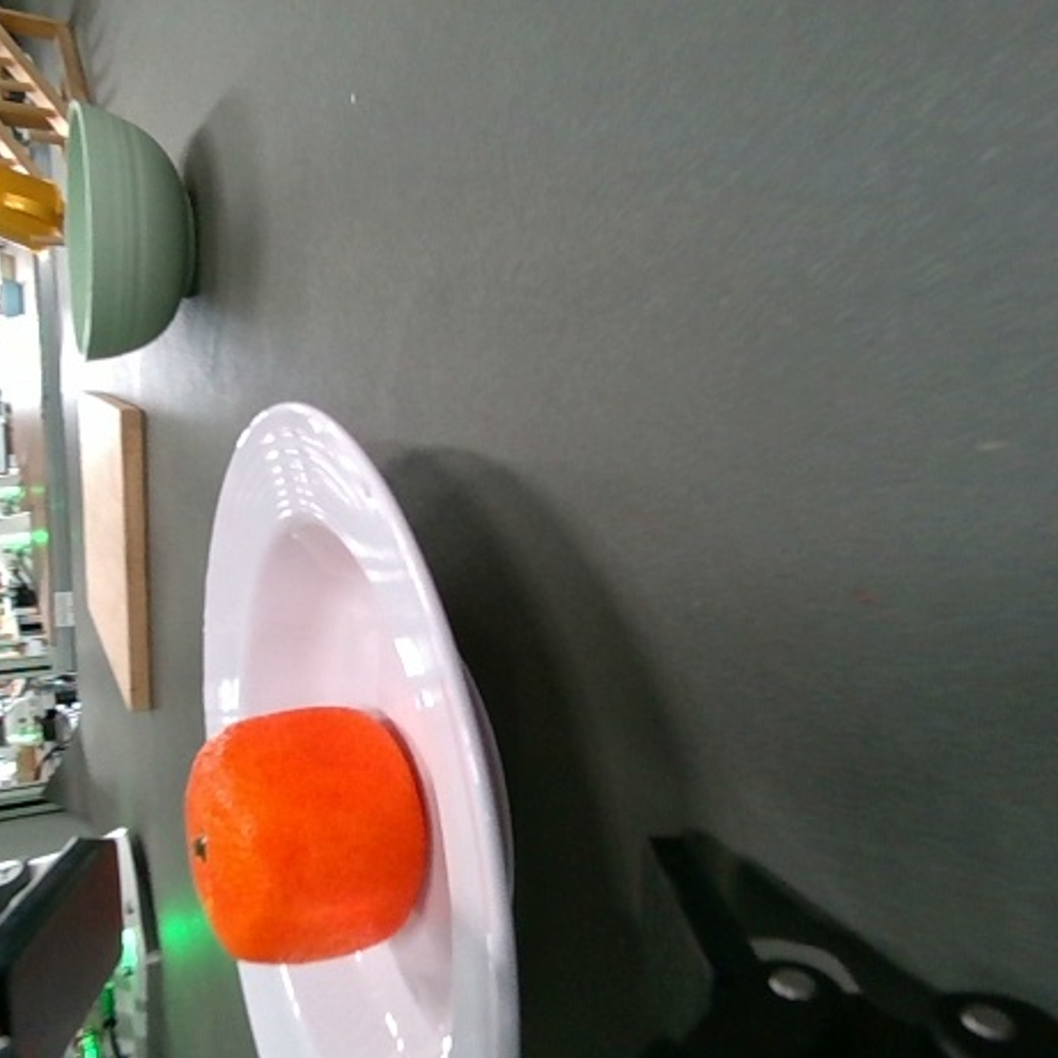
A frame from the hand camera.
Question: is a 130 millimetres opening between the fingers too small for the orange located at (x=306, y=813)? Yes or no?
Answer: no

Question: Which way must the orange located at (x=306, y=813) move to be centred horizontally in the photo, right or left?
Answer: right

Question: Against the orange located at (x=306, y=813), is the plate located at (x=327, y=613) down or up in the picture?
Answer: up

